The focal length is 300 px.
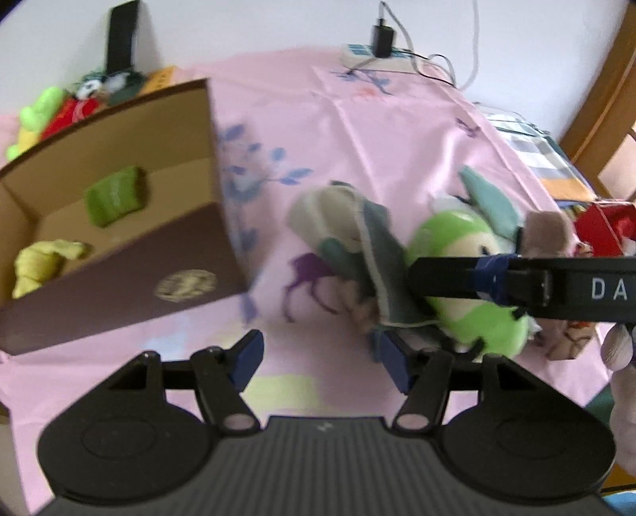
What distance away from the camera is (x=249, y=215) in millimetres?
286

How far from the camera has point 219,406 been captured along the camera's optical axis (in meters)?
0.064

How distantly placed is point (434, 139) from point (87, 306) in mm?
449

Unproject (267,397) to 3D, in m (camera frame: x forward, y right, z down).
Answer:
(0.200, -0.045, 0.099)

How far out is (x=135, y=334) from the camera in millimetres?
208

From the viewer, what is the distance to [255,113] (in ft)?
1.260

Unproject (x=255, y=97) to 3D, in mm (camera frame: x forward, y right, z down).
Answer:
(410, -117, -265)

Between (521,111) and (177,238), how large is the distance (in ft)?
3.877

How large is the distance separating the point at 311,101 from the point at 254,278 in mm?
308

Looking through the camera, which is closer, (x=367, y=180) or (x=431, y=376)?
(x=431, y=376)

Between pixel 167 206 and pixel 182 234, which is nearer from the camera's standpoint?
pixel 182 234

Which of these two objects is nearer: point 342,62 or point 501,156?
point 501,156

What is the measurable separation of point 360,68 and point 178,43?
0.388 metres

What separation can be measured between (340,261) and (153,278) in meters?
0.131

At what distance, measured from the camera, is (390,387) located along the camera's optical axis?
213mm

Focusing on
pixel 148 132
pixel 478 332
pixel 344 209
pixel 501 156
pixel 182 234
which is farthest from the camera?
pixel 501 156

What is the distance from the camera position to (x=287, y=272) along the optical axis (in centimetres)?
25.5

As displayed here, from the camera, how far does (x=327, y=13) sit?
465mm

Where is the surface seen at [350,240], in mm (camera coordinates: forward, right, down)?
(217, 16, -17)

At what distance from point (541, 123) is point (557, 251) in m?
1.081

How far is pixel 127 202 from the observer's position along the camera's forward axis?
0.843ft

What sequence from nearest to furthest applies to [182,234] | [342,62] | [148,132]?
[182,234] < [148,132] < [342,62]

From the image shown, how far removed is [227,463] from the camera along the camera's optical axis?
4.5 centimetres
